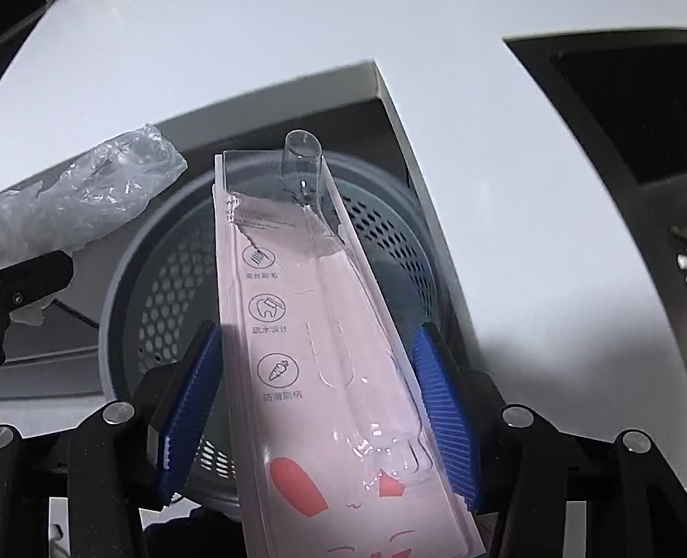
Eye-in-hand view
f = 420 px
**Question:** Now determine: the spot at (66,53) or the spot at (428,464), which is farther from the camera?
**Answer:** The spot at (66,53)

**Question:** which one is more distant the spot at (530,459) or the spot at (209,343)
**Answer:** The spot at (209,343)

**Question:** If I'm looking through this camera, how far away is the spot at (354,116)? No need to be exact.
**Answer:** 31 centimetres

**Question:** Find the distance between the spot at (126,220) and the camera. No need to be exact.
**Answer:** 18 centimetres

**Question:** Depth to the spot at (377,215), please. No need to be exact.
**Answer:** 33 centimetres

